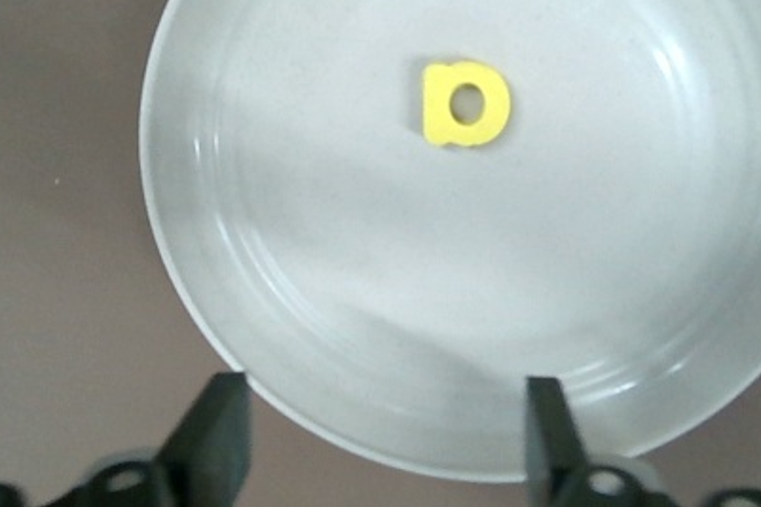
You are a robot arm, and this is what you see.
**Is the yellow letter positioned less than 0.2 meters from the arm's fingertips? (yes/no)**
yes

